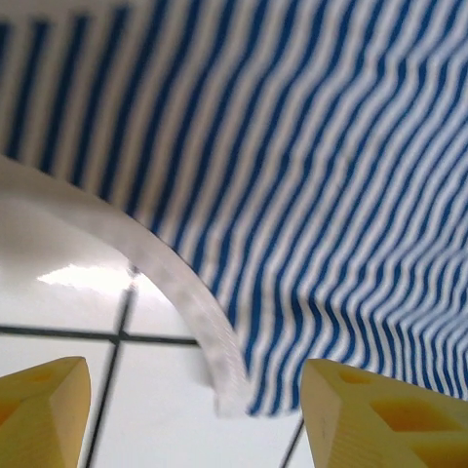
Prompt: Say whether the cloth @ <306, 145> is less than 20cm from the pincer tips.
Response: yes

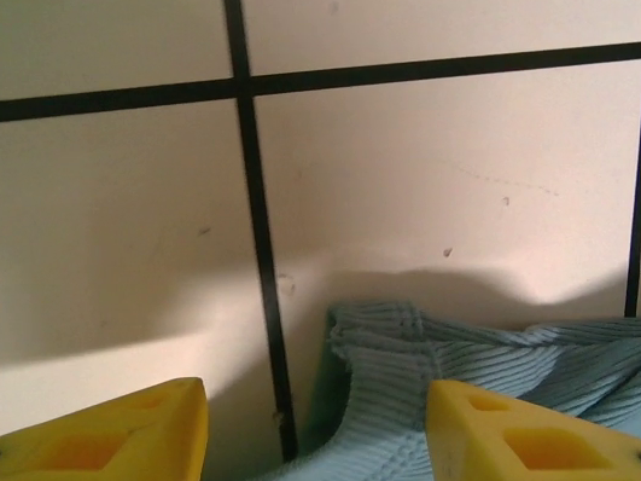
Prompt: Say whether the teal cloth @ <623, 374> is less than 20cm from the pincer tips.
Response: yes

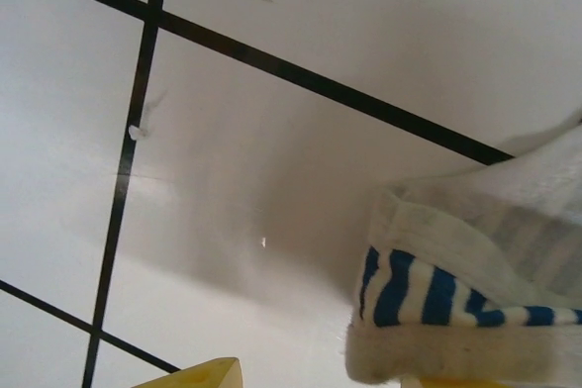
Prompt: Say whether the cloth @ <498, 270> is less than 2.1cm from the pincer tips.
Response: no

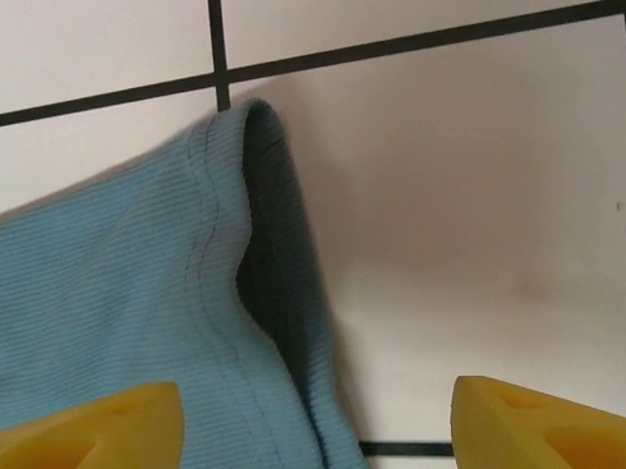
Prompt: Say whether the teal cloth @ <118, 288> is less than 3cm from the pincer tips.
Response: no

